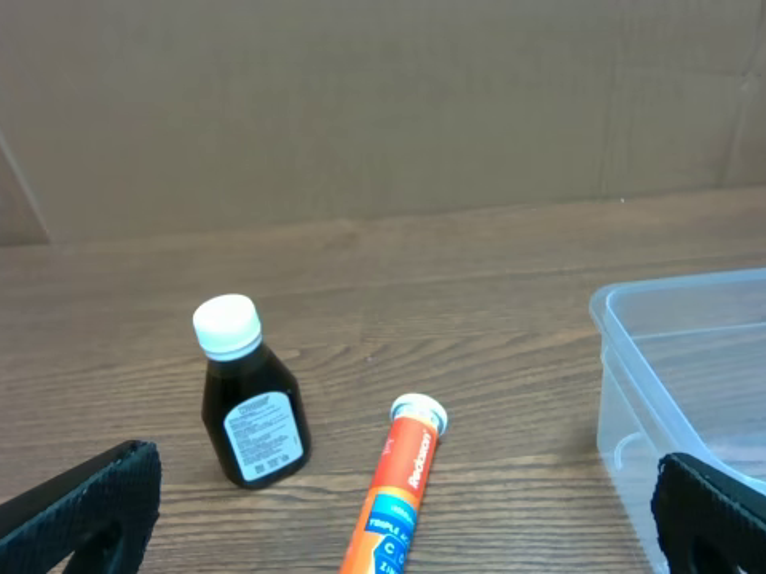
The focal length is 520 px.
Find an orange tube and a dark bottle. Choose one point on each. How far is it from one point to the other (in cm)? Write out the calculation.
Orange tube: pixel (388, 520), depth ≈ 24.0 cm
Dark bottle: pixel (252, 408), depth ≈ 26.7 cm
Gap in the image plane ≈ 8.4 cm
Depth gap = 26.7 − 24.0 = 2.7 cm
Straight-line distance = √(gap in the image plane² + depth gap²) = √(8.4² + 2.7²) = 8.8 cm
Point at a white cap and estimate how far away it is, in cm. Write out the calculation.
Location: (229, 326)
Opposite edges: (217, 296), (238, 357)
Size in pixels = √((238 − 217)² + (357 − 296)²) = 65 px
True size ≈ 3.2 cm
Distance from the camera = focal length × true size / size in pixels = 520 × 3.2 / 65 = 25.6 cm
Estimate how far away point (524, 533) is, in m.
0.258
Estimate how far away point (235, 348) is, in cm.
25.4
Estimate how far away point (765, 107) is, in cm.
55.8
